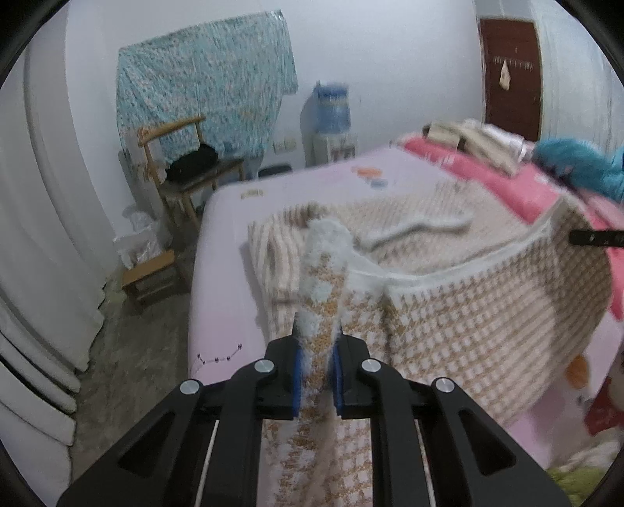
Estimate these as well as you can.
Q1. In this picture, how far from the camera is the bed at x=226, y=242?
A1. Roughly 395mm from the viewpoint.

